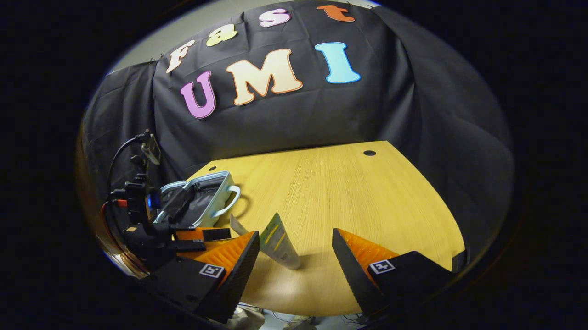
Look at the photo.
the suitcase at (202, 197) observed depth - 50.8 cm.
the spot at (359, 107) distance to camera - 62.1 cm.
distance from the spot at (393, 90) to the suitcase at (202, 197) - 109.8 cm.
